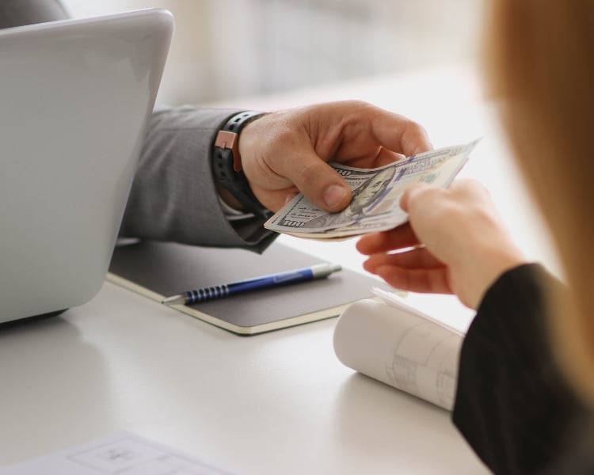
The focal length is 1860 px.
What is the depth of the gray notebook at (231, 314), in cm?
126.1
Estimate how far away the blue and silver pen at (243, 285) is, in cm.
123.7
